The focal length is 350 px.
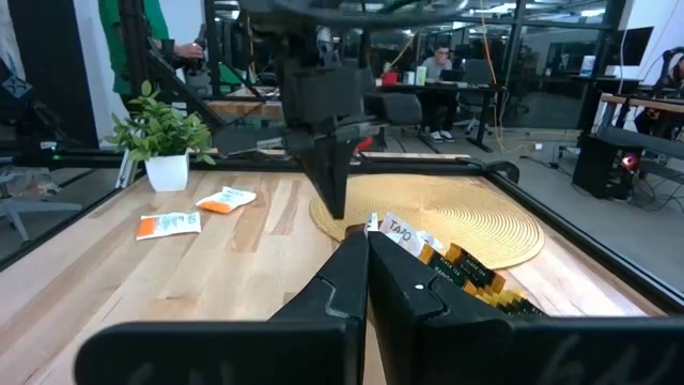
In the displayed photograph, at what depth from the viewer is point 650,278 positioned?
0.39m

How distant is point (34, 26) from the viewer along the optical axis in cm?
235.6

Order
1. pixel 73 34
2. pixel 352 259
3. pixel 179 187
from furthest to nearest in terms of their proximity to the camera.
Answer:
pixel 73 34
pixel 179 187
pixel 352 259

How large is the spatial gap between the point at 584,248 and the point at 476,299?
0.51 metres

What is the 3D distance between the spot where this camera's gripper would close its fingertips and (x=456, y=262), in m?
0.22

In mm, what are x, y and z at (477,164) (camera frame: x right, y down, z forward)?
(303, -64, 770)

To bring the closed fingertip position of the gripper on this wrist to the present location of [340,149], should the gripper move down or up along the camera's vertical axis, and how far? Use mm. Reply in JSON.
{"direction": "up", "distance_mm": 57}

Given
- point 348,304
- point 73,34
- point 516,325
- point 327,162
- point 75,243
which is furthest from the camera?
point 73,34

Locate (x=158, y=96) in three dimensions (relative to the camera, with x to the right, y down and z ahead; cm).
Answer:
(-33.5, -17.7, 63.4)

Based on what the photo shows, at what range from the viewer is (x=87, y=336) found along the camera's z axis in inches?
11.44

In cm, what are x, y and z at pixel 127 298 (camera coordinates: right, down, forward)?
(-20.8, 10.4, 33.6)

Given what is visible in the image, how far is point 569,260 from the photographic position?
0.44 metres

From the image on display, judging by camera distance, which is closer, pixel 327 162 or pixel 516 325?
pixel 516 325

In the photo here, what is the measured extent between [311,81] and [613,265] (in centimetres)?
42.7

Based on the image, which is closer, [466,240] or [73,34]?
[466,240]

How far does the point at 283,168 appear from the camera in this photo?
722mm

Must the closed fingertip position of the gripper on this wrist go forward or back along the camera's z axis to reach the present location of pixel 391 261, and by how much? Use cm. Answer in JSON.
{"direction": "back", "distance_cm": 2.7}

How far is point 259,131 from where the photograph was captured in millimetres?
292

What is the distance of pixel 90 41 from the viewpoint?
8.580 feet

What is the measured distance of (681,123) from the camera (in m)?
2.81

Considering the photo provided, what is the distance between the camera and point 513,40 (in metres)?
3.81

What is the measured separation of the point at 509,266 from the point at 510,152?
13.167 ft

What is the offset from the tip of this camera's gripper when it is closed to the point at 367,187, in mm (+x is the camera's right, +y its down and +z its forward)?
(39, -28, 551)

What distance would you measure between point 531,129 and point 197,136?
4.45m

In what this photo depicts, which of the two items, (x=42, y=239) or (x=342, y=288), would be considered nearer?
(x=342, y=288)

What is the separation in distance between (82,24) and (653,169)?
471.6 centimetres

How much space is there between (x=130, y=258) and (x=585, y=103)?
15.505ft
